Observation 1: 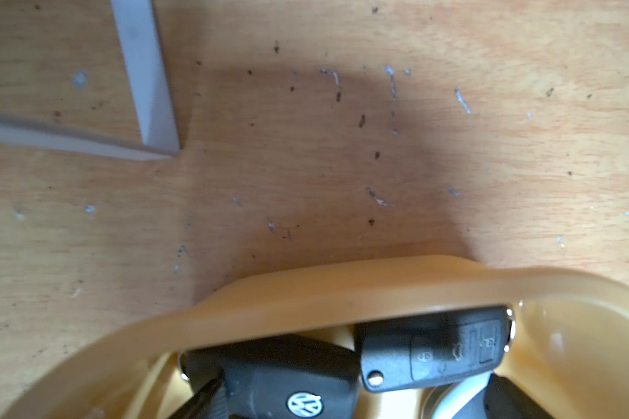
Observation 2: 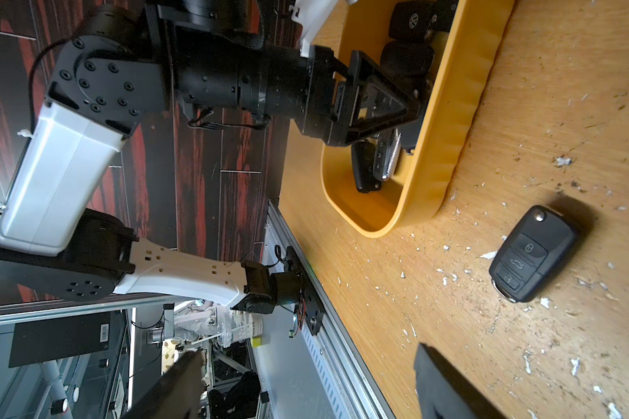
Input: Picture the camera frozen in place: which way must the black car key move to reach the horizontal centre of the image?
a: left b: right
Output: a
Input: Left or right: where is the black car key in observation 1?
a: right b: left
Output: a
